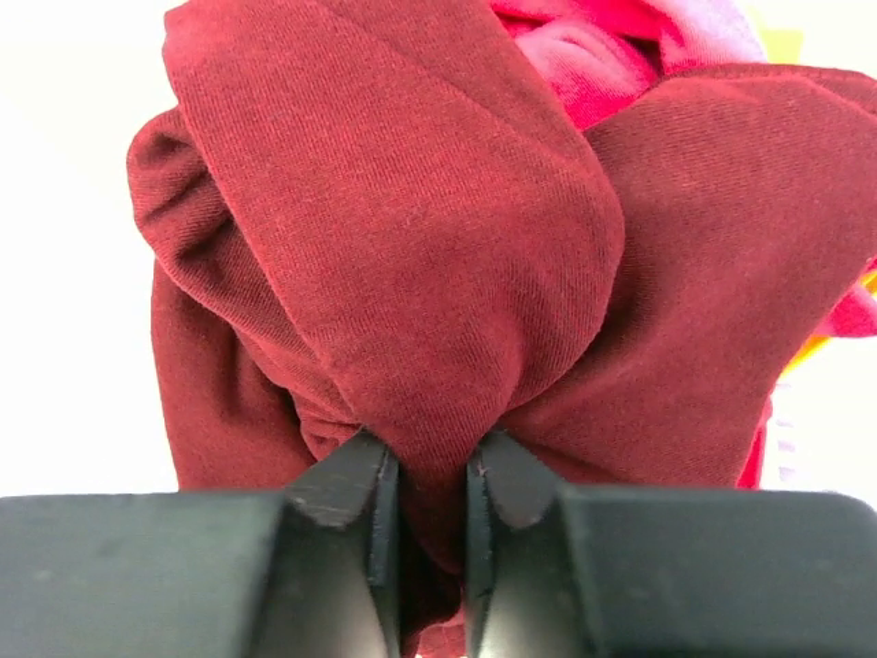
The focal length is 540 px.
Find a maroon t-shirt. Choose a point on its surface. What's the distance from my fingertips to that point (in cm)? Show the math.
Where the fingertips would meet: pixel (433, 402), depth: about 14.9 cm
Maroon t-shirt: pixel (411, 247), depth: about 9.4 cm
Forward = object depth - fingertip depth = 9.4 - 14.9 = -5.5 cm
Right of the fingertips: about -0.4 cm
Down from the fingertips: about -3.5 cm
Straight-line distance = sqrt(forward^2 + right^2 + down^2) = sqrt((-5.5)^2 + (-0.4)^2 + (-3.5)^2) = 6.5 cm
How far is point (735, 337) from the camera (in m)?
0.126
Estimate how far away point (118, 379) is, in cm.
21.5
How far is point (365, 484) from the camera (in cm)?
8.3
